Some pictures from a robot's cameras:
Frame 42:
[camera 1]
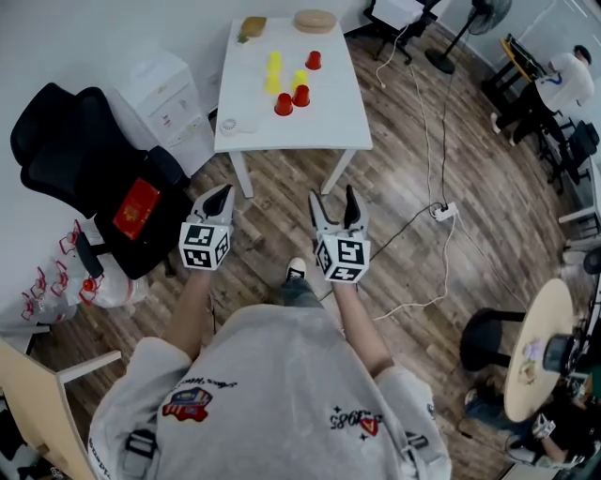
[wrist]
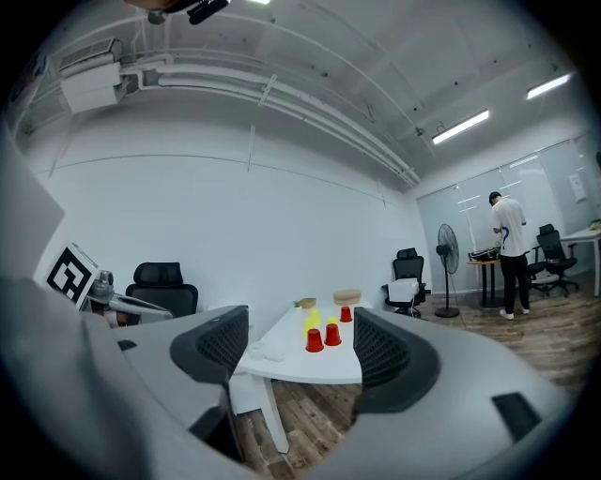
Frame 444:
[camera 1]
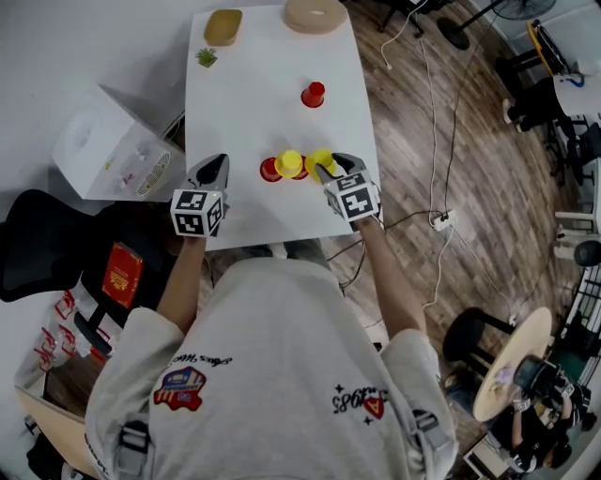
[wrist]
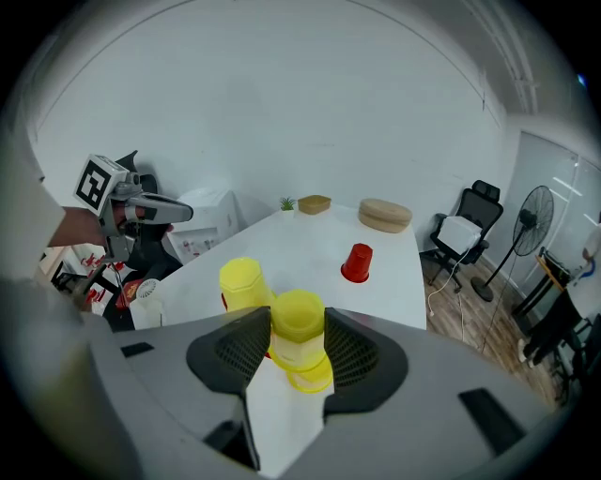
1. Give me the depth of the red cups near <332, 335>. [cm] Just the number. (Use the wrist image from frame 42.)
51
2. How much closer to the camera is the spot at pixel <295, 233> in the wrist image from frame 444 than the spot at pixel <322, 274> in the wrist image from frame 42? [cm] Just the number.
99
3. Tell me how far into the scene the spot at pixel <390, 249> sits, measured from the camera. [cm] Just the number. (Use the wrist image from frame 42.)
236
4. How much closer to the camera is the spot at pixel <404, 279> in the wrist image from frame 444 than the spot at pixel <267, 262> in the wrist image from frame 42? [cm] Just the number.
92
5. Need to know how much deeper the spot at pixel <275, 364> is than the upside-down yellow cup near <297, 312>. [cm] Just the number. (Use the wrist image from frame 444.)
7
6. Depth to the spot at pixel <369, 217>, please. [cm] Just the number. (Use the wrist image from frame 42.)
220
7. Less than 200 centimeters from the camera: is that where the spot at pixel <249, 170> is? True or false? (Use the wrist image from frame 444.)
true
